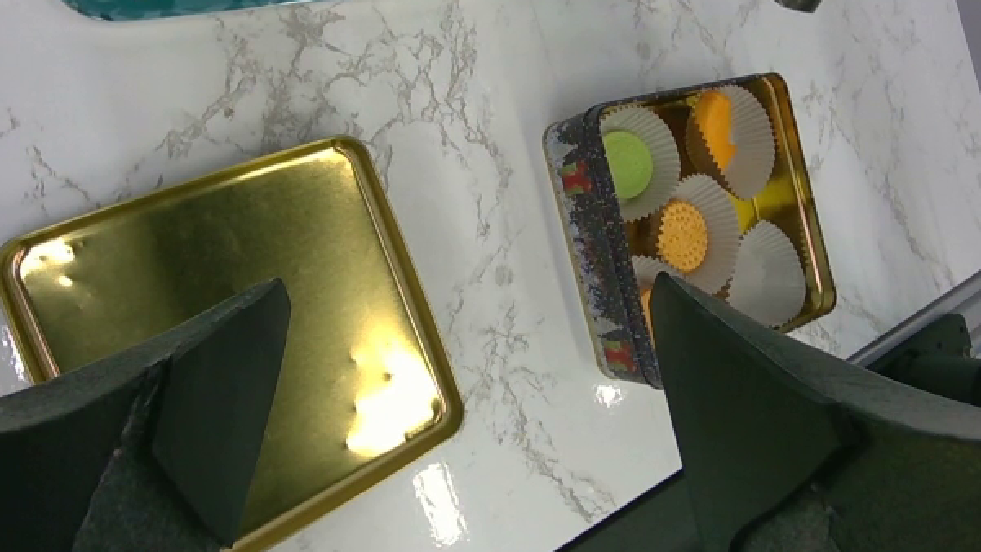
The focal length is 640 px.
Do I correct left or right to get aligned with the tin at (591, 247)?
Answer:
My answer: right.
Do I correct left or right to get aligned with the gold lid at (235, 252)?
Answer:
My answer: left.
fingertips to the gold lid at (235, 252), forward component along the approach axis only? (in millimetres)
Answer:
About 107 mm.
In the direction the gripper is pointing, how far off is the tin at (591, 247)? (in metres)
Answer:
The tin at (591, 247) is 0.149 m ahead.
